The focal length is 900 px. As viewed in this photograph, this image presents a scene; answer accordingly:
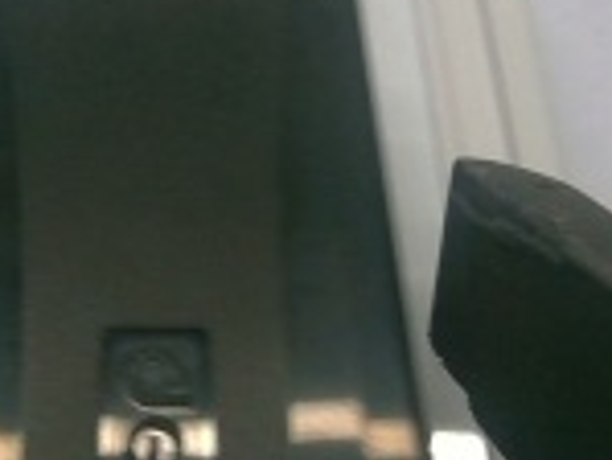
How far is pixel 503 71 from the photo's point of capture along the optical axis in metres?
0.143

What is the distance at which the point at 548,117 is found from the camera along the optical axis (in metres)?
0.141

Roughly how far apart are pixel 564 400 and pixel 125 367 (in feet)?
0.125

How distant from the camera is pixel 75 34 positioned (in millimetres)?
88

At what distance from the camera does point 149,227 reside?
0.080 meters

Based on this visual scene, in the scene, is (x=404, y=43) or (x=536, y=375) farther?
(x=404, y=43)

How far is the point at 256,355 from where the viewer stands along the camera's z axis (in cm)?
7.7

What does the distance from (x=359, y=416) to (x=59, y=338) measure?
0.086 ft

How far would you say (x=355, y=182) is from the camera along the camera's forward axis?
0.285 ft

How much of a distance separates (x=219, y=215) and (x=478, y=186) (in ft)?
0.091

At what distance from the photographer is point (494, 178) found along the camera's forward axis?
0.096 m

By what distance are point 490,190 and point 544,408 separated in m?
0.021

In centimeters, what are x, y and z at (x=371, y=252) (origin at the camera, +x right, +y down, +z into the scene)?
(0.5, 0.2, 8.4)

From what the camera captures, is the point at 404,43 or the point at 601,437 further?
the point at 404,43

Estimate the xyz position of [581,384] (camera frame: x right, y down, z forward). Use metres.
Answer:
(0.022, 0.013, 0.081)

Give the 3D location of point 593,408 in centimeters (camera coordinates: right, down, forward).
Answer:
(2.3, 1.5, 8.0)

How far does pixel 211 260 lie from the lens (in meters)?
0.080

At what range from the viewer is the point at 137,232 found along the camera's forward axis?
0.262 ft

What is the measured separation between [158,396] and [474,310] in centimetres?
3.5
